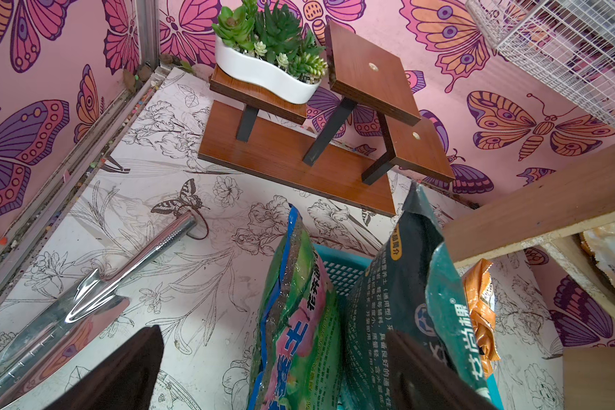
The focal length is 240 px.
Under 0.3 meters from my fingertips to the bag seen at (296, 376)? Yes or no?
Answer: yes
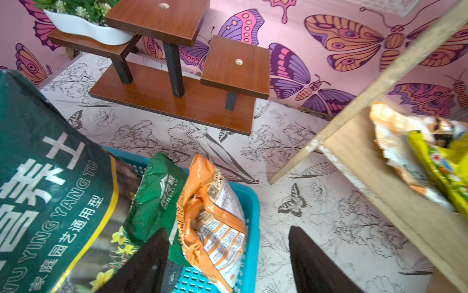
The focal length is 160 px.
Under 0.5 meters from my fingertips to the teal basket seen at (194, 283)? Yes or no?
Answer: yes
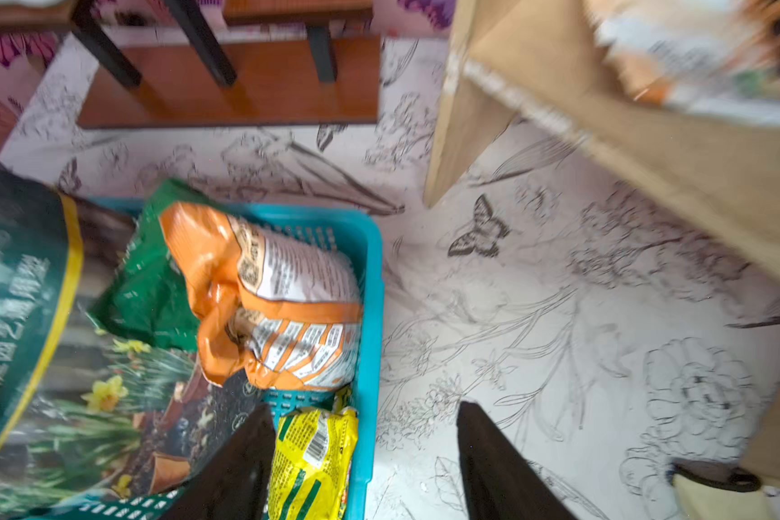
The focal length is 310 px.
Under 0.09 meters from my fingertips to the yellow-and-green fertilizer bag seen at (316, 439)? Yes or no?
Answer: no
